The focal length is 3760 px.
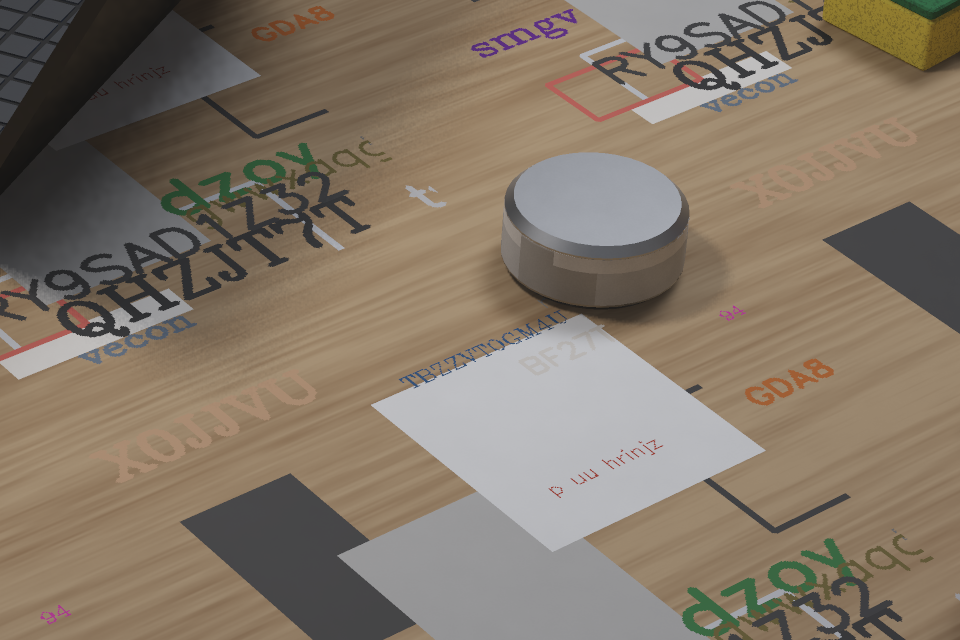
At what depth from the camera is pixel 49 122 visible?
5.723 feet

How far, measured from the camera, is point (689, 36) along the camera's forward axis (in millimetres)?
1907

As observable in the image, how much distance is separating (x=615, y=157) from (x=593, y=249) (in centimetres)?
7.6

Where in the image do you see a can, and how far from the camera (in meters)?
(594, 230), 1.696 meters

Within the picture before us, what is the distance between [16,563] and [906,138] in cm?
53.5

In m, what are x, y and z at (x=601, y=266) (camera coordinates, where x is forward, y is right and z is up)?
(1.688, 0.055, 0.024)

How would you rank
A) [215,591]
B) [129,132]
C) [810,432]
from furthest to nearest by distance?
[129,132] → [810,432] → [215,591]

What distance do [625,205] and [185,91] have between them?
251mm

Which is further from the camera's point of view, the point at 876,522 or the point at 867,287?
the point at 867,287

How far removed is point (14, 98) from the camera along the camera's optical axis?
5.904 ft

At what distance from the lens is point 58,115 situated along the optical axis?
5.774 ft

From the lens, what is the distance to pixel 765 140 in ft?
6.008

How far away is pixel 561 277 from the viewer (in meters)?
1.696

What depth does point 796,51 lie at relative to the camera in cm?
190.1

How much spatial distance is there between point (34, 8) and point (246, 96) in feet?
0.398

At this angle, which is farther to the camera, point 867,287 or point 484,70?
point 484,70

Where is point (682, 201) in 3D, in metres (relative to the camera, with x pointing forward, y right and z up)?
(1.721, 0.093, 0.054)

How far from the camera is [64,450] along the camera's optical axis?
5.250ft
